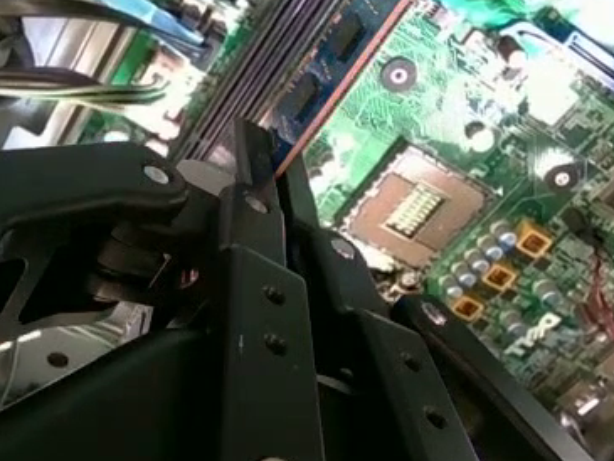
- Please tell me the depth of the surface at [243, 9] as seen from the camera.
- 20.0 centimetres
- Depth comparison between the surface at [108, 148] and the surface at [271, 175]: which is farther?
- the surface at [271, 175]
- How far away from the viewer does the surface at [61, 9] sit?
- 16.3 centimetres
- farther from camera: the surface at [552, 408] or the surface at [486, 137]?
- the surface at [552, 408]
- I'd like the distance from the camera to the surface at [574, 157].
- 24.6 centimetres
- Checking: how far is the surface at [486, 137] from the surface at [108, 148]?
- 16.1 centimetres
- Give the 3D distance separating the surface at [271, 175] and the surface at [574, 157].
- 15.2 centimetres
